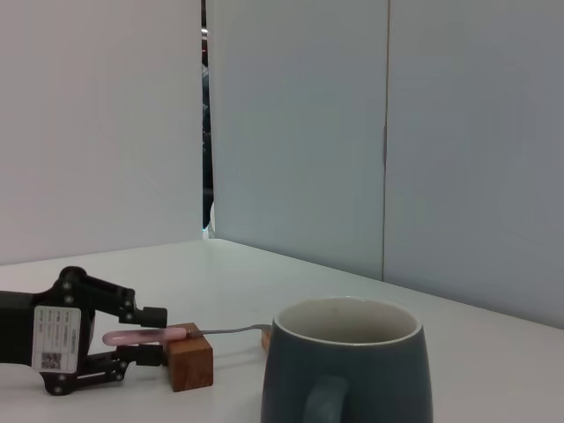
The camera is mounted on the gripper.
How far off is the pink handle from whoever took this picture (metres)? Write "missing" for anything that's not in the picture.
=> 0.418m
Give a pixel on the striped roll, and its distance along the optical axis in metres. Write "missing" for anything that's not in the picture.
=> missing
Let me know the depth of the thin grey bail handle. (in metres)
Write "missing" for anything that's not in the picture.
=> missing
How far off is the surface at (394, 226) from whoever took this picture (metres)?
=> 0.696m
